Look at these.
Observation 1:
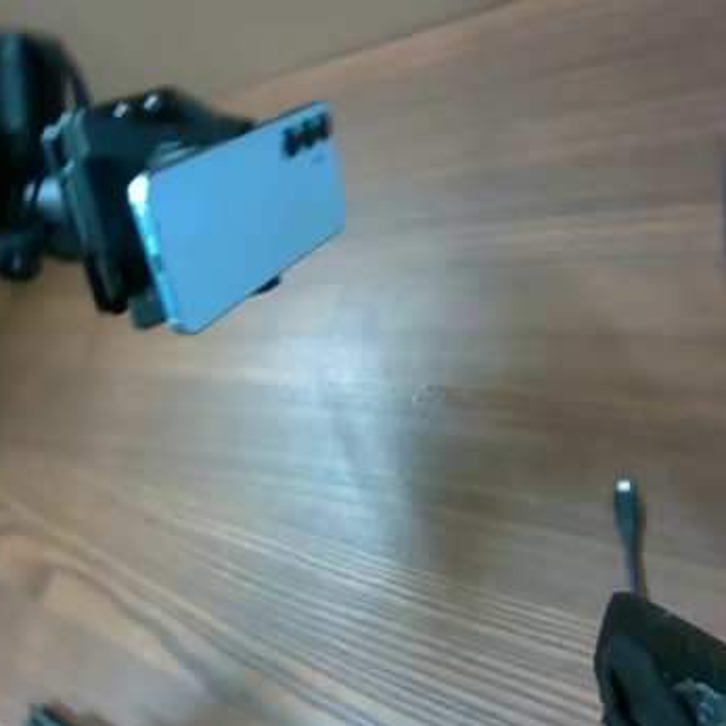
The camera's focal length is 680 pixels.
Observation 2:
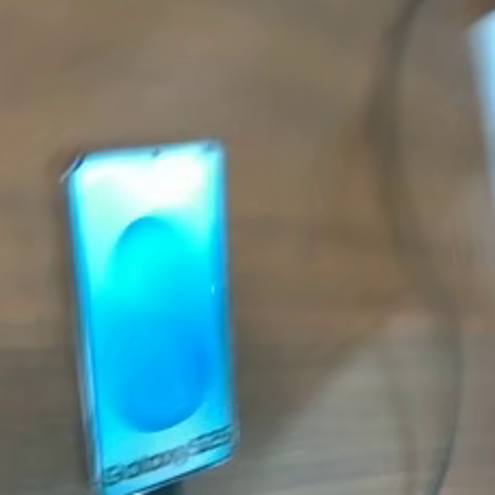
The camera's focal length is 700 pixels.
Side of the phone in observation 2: left.
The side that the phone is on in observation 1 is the left.
